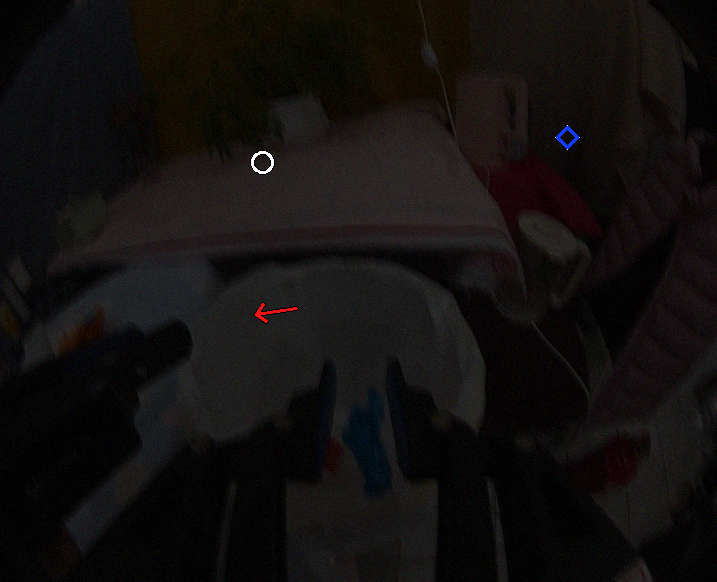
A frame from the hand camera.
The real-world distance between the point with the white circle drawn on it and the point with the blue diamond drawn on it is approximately 958 mm.
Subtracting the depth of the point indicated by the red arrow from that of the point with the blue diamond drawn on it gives 333 mm.
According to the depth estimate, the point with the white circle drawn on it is 571 mm from the camera.
